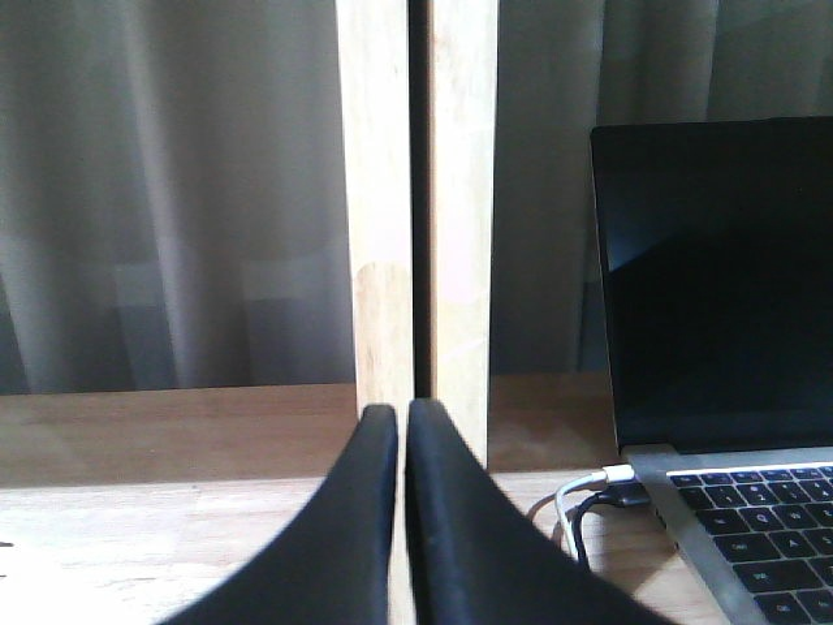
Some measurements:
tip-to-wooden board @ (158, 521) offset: 14.1 centimetres to the left, 19.9 centimetres down, 20.6 centimetres forward
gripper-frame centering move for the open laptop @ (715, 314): 21.1 centimetres to the right, 10.4 centimetres down
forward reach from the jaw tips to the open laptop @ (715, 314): 28.6 centimetres
